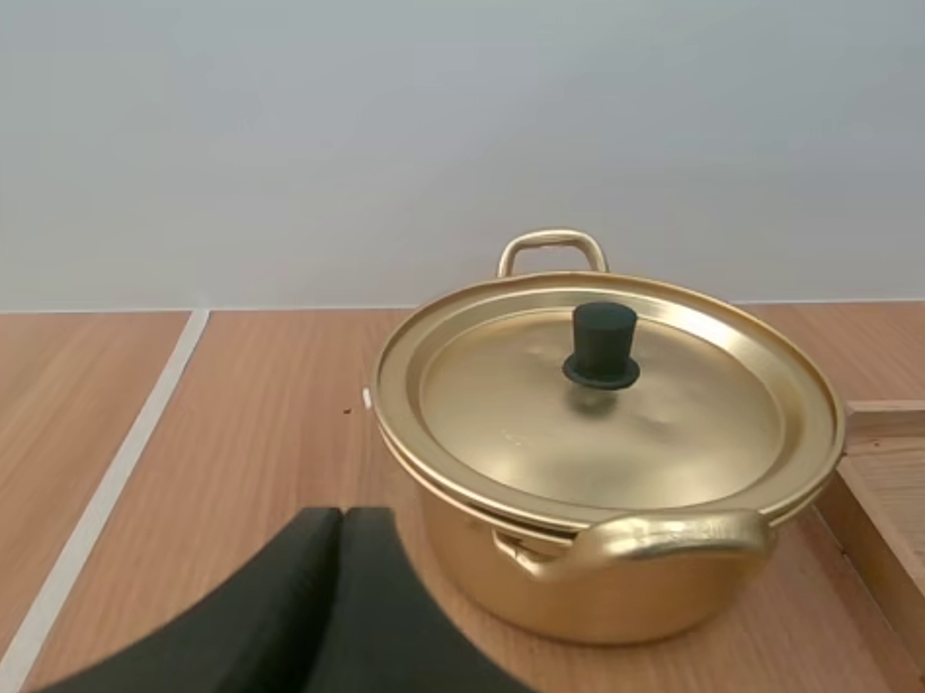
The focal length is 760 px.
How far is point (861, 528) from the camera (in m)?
0.29
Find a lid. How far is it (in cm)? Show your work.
Location: (563, 410)
Edges: (414, 313), (803, 505)
Apparent size = √((803 - 414)² + (505 - 313)²) = 434 px
Real size ≈ 16.4 cm
Depth = focal length × real size / apparent size = 760 × 16.4 / 434 = 28.7 cm
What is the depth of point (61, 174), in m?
0.46
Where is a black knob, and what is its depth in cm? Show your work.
Location: (602, 362)
Edges: (599, 388), (611, 303)
Apparent size = √((611 - 599)² + (388 - 303)²) = 86 px
Real size ≈ 3.1 cm
Depth = focal length × real size / apparent size = 760 × 3.1 / 86 = 27.4 cm
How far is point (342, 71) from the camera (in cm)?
42.4
